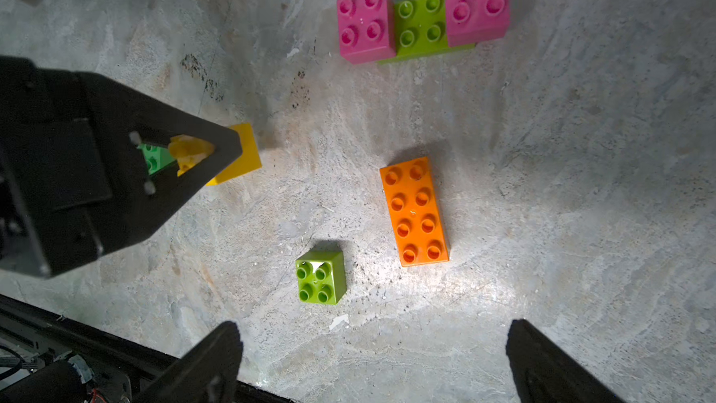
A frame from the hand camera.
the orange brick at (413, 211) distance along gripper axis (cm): 8.7
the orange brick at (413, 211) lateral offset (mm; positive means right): 28
